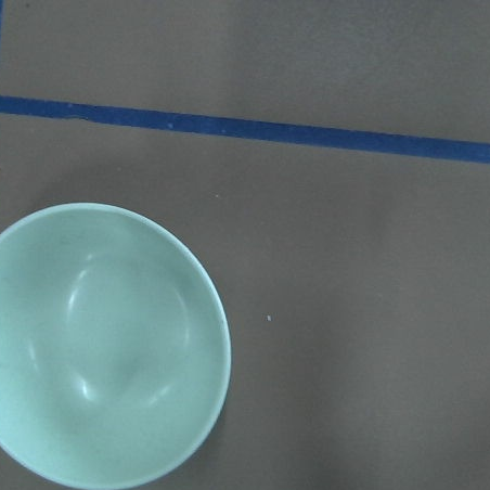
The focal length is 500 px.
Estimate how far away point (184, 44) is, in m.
0.276
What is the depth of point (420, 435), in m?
0.270
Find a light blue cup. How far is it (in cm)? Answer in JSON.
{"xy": [94, 351], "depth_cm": 29.0}
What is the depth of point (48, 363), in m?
0.285
